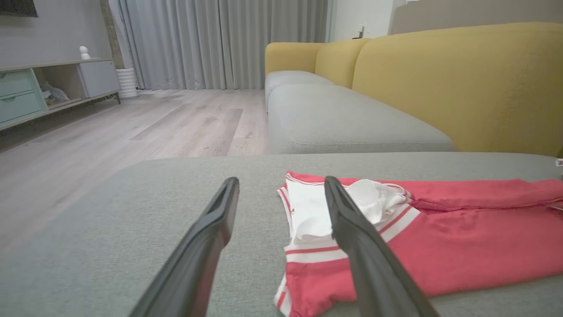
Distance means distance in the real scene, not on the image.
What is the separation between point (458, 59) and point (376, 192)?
2.544ft

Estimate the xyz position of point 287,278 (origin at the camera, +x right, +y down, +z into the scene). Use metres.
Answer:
(0.005, 0.097, 0.184)

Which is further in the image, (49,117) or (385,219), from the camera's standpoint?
(49,117)

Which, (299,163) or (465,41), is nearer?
(299,163)

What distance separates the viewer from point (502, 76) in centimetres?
55.2

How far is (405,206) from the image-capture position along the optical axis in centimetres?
23.5

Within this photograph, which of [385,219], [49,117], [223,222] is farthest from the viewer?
[49,117]

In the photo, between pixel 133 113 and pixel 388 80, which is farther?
pixel 133 113

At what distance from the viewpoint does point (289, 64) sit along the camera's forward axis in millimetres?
2601

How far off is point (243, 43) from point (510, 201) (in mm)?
3663

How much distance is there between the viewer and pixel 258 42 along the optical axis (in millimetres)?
3248

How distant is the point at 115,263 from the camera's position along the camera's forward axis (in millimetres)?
208

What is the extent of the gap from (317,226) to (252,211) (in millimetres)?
93

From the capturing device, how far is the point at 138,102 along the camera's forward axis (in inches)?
100.84

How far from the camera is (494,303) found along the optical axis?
17.1 cm

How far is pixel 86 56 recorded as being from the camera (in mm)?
2152

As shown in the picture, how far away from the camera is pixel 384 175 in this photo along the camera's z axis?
1.137 feet

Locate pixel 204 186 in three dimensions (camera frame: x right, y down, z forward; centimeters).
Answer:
(-11.7, 2.9, 32.7)

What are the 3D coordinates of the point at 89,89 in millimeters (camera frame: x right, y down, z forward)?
(-1860, -760, 1996)

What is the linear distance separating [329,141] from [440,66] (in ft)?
1.819

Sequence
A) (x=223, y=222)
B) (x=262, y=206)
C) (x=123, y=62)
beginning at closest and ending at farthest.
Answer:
(x=223, y=222)
(x=262, y=206)
(x=123, y=62)

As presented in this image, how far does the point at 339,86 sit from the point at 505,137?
0.978m

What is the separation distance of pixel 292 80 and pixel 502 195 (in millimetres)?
1627
